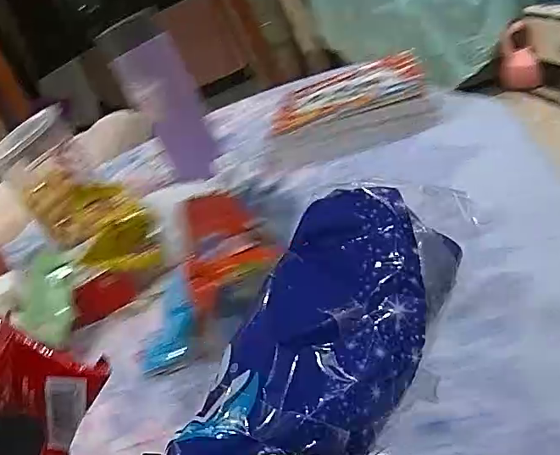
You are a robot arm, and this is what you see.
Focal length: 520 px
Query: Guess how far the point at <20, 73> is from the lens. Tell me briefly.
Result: Around 3.32 m.
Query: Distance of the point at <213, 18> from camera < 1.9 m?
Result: No
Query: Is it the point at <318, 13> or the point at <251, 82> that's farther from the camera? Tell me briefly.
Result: Looks like the point at <251, 82>.
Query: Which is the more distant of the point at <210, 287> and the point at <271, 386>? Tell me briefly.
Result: The point at <210, 287> sits farther back.
